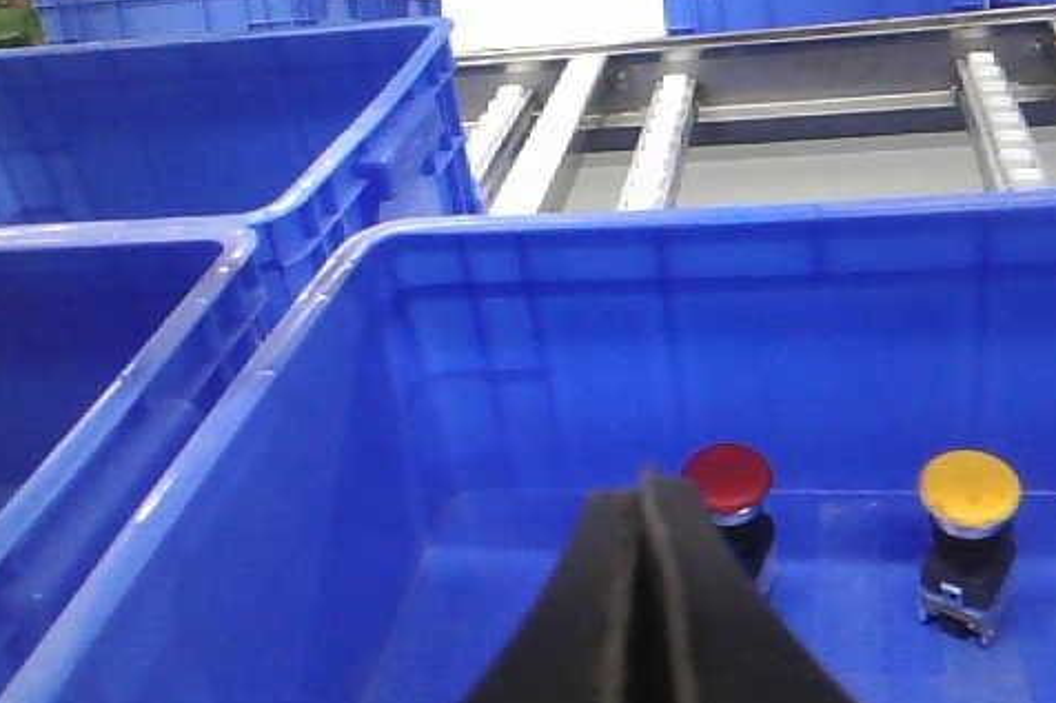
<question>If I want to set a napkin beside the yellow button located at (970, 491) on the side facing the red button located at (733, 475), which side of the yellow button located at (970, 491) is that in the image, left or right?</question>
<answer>Left.</answer>
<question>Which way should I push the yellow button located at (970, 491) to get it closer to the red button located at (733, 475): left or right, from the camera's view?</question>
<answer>Left.</answer>
